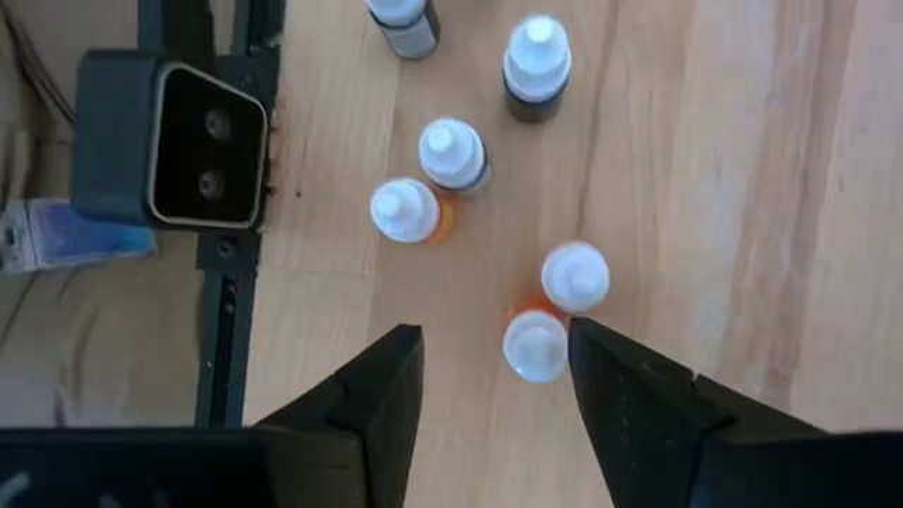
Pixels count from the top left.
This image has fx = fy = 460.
A gripper closing on the small white-capped dropper bottle seen at (449, 147) needs an opening of about 18 mm.
The small white-capped dropper bottle seen at (449, 147) has a depth from the camera of 114 mm.
